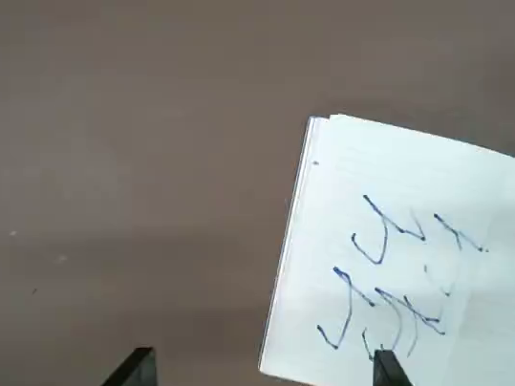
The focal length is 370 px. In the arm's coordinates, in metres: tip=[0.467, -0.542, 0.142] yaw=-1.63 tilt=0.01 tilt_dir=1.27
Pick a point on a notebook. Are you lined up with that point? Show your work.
Notebook: pixel (439, 250)
Spot straight below the gripper: (280, 275)
Gap right in the picture ≈ 0.122 m
Gap up in the picture ≈ 0.021 m
Picture right, in the arm's axes = (cos(yaw), sin(yaw)) = (cos(-1.63), sin(-1.63)) = (-0.059, -0.998)
Picture up, in the arm's axes = (-sin(yaw), cos(yaw)) = (0.998, -0.059)
Move = gap right × picture right + gap up × picture up = 0.122 × (-0.059, -0.998) + 0.021 × (0.998, -0.059) = (0.014, -0.123) m
Target = tip + move = (0.467, -0.542) + (0.014, -0.123) = (0.481, -0.665) m
Length of the move = √(0.014² + (-0.123)²) = 0.124 m
Lined up (within 0.02 m)? 0.124 ≥ 0.02, so no
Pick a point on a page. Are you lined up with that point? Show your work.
Page: pixel (396, 205)
Spot straight below the gripper: (280, 275)
Gap right in the picture ≈ 0.088 m
Gap up in the picture ≈ 0.056 m
Picture right, in the arm's axes = (cos(yaw), sin(yaw)) = (cos(-1.63), sin(-1.63)) = (-0.059, -0.998)
Picture up, in the arm's axes = (-sin(yaw), cos(yaw)) = (0.998, -0.059)
Move = gap right × picture right + gap up × picture up = 0.088 × (-0.059, -0.998) + 0.056 × (0.998, -0.059) = (0.051, -0.091) m
Target = tip + move = (0.467, -0.542) + (0.051, -0.091) = (0.518, -0.633) m
Length of the move = √(0.051² + (-0.091)²) = 0.104 m
Lined up (within 0.02 m)? 0.104 ≥ 0.02, so no
